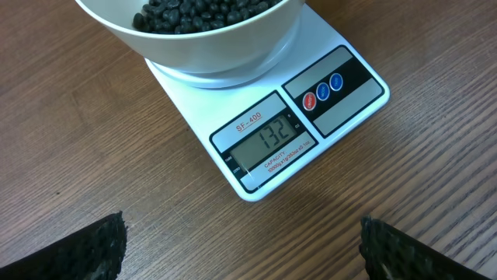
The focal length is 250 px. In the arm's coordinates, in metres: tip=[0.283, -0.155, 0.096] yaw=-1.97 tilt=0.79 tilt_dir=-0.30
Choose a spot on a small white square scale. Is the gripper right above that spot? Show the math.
Small white square scale: pixel (341, 102)
Where the gripper would land: (260, 228)
Error right in the picture: about 0.067 m
Error up in the picture: about 0.098 m
Picture right, in the arm's axes = (cos(yaw), sin(yaw)) = (cos(-1.97), sin(-1.97)) = (-0.389, -0.921)
Picture up, in the arm's axes = (-sin(yaw), cos(yaw)) = (0.921, -0.389)
Move = error right * picture right + error up * picture up = 0.067 * (-0.389, -0.921) + 0.098 * (0.921, -0.389) = (0.064, -0.100) m
Goal = tip + move = (0.283, -0.155) + (0.064, -0.100) = (0.347, -0.255) m
Distance to move = sqrt(0.064^2 + (-0.100)^2) = 0.119 m
Lined up (within 0.02 m)? 0.119 >= 0.02, so no
